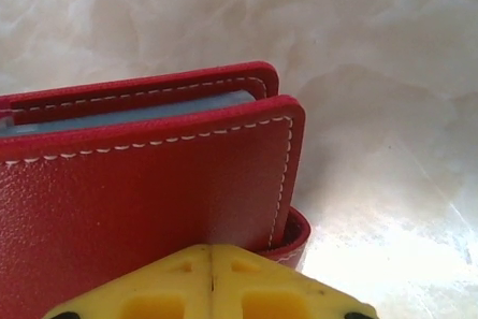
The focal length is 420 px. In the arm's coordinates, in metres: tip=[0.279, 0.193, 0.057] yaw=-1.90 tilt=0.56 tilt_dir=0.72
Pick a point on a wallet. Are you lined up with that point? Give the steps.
Wallet: pixel (47, 193)
Going straight down, the gripper lands at: (286, 191)
Offset right in the image ≈ -0.019 m
Offset up in the image ≈ 0.023 m
Image right, in the arm's axes = (cos(yaw), sin(yaw)) = (cos(-1.90), sin(-1.90)) = (-0.323, -0.946)
Image up, in the arm's axes = (-sin(yaw), cos(yaw)) = (0.946, -0.323)
Move = offset right × image right + offset up × image up = -0.019 × (-0.323, -0.946) + 0.023 × (0.946, -0.323) = (0.028, 0.011) m
Goal = tip + move = (0.279, 0.193) + (0.028, 0.011) = (0.307, 0.204) m
Distance to move = √(0.028² + 0.011²) = 0.030 m
Lined up (within 0.02 m)? 0.030 ≥ 0.02, so no
